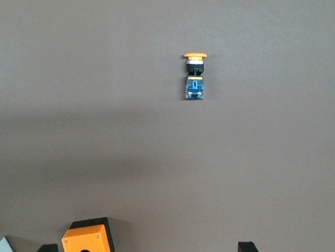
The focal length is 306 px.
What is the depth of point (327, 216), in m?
0.592
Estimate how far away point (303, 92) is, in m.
0.544
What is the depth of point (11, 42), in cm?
53.0
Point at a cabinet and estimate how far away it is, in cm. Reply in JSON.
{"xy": [86, 246], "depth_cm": 53.9}
